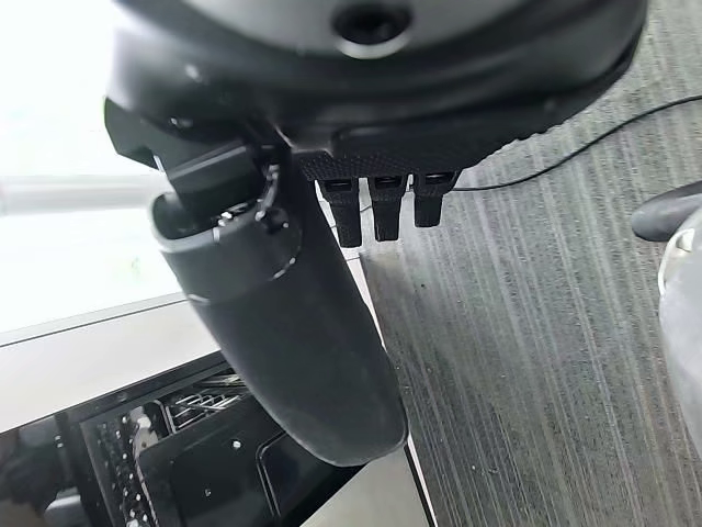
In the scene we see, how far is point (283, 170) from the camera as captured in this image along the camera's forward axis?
6.1cm

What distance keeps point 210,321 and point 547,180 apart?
2.316 feet

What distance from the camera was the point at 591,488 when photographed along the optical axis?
2.152ft

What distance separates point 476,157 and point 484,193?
70.4cm

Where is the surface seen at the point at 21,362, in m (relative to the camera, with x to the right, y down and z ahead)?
(-0.411, 0.111, 0.409)

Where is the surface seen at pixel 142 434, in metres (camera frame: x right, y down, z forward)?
(-0.300, 0.232, 0.477)

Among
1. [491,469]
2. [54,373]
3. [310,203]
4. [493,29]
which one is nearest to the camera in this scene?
[493,29]

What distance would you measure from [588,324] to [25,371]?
87.6 centimetres

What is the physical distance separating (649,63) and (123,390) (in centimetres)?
92.0

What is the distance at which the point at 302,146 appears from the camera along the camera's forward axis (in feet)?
0.202

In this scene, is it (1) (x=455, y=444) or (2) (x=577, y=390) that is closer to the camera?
(2) (x=577, y=390)

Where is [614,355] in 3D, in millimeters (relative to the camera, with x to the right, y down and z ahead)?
(479, 146, 592)

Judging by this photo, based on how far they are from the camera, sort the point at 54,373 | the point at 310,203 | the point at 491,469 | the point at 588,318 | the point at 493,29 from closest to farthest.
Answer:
1. the point at 493,29
2. the point at 310,203
3. the point at 54,373
4. the point at 588,318
5. the point at 491,469

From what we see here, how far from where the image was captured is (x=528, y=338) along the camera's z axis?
0.695 meters

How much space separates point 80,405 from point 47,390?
43 millimetres

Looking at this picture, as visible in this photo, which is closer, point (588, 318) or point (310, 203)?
point (310, 203)

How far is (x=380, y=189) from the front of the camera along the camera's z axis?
0.133m

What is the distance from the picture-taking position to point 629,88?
512mm

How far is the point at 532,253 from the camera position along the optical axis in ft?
2.161

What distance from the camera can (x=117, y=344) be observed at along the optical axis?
48.4 centimetres

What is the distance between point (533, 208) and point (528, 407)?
43.0 cm

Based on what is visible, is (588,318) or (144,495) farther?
(588,318)

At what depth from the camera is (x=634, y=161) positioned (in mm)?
526
